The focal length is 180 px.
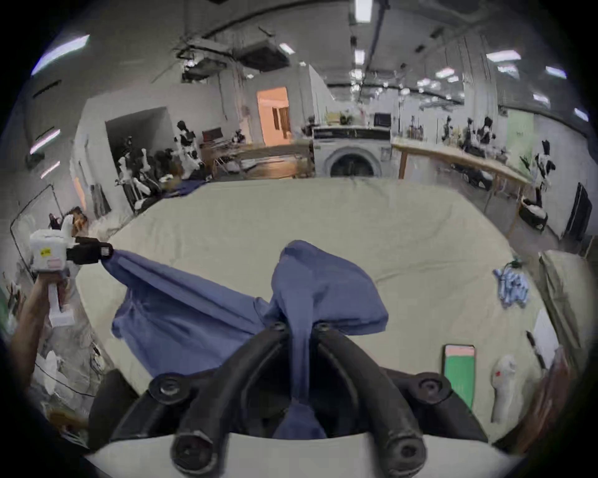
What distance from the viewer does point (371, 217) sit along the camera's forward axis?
1.833 ft

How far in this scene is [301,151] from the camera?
143.2 centimetres

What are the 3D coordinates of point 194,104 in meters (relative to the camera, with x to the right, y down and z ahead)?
(-3.202, -4.146, 3.774)

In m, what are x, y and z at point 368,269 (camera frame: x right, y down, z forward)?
(0.158, 0.069, 0.382)

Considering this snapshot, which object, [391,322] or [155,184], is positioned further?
[155,184]

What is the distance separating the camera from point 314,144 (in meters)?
1.218

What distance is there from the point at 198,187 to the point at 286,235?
0.985m

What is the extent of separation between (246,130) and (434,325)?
6870 millimetres

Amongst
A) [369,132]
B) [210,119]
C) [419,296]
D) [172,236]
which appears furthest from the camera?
[210,119]

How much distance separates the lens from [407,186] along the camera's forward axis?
777 mm

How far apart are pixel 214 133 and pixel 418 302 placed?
242.77 inches

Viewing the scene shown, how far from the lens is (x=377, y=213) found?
1.888 ft

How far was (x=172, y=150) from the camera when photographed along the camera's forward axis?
337.5cm

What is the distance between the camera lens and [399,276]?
351 millimetres

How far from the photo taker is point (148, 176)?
2258 mm

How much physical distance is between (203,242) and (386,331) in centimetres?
56.8

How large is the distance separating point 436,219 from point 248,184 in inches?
38.48

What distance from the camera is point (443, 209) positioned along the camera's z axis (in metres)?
0.572

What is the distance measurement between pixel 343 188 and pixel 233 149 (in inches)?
55.43

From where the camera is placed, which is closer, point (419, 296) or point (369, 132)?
point (419, 296)

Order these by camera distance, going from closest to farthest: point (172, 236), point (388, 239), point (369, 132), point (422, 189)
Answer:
point (388, 239)
point (172, 236)
point (422, 189)
point (369, 132)

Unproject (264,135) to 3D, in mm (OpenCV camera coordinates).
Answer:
(-1285, -3888, 5826)

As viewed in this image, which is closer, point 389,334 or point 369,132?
point 389,334
